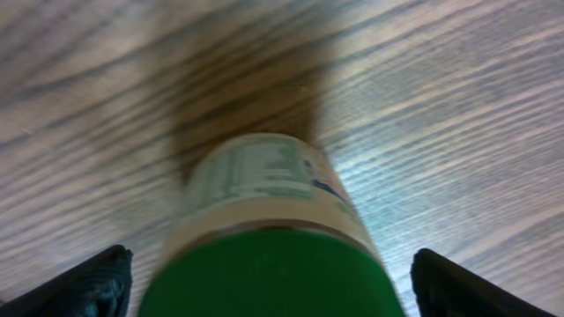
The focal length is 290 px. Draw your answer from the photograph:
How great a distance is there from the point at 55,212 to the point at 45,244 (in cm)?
2.0

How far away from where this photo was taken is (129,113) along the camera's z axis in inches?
4.31

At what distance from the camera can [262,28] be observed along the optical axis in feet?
0.330

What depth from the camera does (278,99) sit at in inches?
4.42

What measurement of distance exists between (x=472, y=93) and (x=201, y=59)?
0.110 metres

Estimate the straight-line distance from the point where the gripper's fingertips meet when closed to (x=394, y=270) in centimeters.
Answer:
9.4

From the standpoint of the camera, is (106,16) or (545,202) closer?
(106,16)

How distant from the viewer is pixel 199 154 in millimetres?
119

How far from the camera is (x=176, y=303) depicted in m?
0.055

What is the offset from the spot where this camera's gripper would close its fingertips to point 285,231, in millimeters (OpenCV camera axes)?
(2, -19, -33)

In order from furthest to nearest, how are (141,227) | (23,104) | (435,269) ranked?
1. (141,227)
2. (23,104)
3. (435,269)

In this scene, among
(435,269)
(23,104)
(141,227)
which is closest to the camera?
(435,269)

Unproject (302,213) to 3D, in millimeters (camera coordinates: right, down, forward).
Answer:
(5, 13, 68)

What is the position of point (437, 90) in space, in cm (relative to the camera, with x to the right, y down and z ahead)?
(6.4, -2.7, 11.6)

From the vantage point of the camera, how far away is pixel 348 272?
0.191 feet

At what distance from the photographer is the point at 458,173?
13.4cm

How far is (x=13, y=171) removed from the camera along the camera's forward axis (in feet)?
0.379

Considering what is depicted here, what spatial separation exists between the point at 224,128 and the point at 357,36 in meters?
0.061

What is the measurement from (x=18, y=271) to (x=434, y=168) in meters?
0.204

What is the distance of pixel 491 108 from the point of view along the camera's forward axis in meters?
0.121

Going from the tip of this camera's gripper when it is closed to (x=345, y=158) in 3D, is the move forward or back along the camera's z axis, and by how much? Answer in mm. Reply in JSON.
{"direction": "forward", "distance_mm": 31}

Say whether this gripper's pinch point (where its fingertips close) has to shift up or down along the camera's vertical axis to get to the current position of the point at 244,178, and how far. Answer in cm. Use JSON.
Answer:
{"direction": "up", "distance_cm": 2.9}

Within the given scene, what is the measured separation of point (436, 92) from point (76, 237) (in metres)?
0.172

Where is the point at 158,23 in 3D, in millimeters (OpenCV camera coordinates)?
(-42, -46, 97)

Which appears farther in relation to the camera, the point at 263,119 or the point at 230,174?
the point at 263,119

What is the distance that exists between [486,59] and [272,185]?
0.332ft
